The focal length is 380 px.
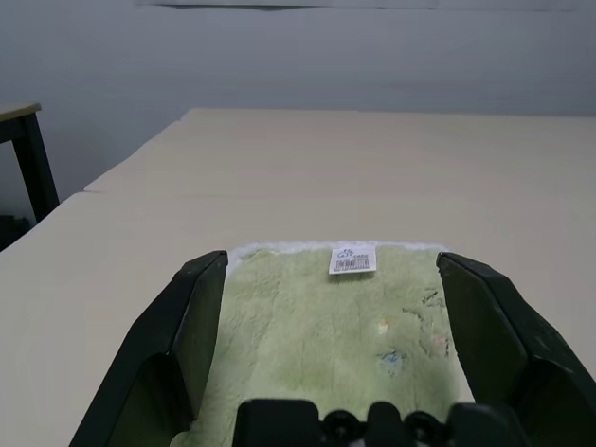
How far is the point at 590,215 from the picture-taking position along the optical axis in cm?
39.7

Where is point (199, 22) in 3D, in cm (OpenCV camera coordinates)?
(-26.1, -53.4, 99.0)

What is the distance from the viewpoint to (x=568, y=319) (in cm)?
24.4

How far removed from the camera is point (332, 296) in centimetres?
18.9

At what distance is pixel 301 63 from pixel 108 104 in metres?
0.58

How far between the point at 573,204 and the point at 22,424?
1.722ft

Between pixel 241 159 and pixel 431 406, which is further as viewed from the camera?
pixel 241 159

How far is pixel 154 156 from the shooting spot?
1.865 ft

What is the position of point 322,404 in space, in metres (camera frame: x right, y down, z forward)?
(0.009, 0.069, 0.141)

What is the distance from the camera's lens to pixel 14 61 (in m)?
1.05

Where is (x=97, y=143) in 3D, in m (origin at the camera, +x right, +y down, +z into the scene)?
(-0.617, -0.246, 1.145)

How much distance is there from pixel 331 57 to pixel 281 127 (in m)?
0.37

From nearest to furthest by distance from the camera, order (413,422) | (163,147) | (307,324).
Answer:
(413,422) → (307,324) → (163,147)

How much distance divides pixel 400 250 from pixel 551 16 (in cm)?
106.5

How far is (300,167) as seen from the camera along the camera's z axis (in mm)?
528

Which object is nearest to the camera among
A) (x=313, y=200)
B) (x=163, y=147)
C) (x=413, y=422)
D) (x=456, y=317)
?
(x=413, y=422)

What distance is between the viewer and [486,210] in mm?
405

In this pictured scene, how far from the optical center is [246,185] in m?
0.46

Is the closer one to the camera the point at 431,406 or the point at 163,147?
the point at 431,406

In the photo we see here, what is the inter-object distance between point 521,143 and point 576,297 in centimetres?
49.2

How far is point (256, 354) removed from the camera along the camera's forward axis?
0.525 feet

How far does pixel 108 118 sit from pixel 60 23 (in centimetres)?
26.4

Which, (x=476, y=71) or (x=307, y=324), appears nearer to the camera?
(x=307, y=324)
